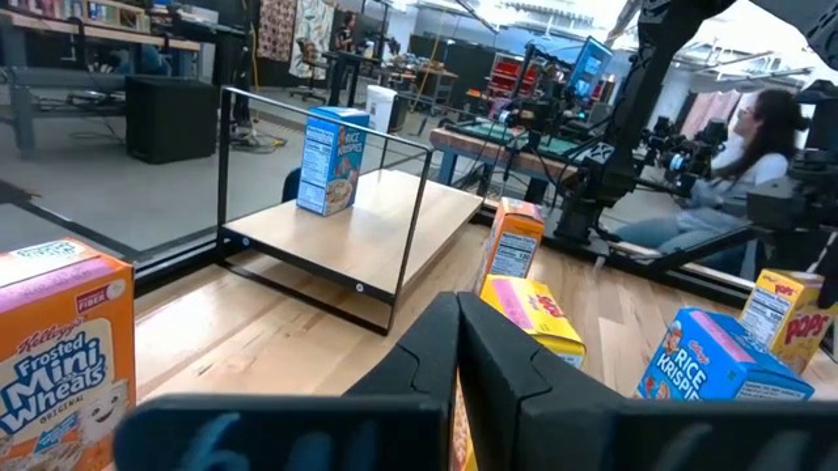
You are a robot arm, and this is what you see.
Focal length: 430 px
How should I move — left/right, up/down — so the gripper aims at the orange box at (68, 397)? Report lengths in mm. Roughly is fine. left 173 / down 79
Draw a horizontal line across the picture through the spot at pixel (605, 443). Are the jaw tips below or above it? above
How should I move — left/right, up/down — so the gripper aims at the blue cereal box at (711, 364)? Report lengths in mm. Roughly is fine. right 169 / down 106
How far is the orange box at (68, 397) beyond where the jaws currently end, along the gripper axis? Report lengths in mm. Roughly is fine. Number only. 59
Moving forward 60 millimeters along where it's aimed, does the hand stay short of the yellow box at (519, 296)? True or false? true
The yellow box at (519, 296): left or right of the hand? right
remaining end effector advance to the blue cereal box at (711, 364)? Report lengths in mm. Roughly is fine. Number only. 122
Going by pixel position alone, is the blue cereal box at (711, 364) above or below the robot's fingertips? below
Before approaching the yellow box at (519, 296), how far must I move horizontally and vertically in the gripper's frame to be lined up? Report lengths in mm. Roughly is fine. right 47 / down 63
